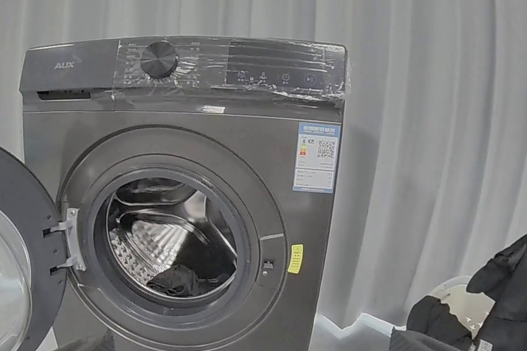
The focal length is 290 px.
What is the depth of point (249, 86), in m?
0.433
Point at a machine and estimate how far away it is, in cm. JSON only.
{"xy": [164, 216], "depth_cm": 80.8}
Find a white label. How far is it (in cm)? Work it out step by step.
Pixel: (319, 141)
Edge pixels: (313, 191), (319, 123)
Apparent size = sqrt((319 - 313)^2 + (191 - 123)^2) = 68 px
True size: about 11.0 cm
Depth = focal length * true size / apparent size = 290 * 11.0 / 68 = 46.9 cm
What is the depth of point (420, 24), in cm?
77.5
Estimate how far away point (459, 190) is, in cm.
86.6
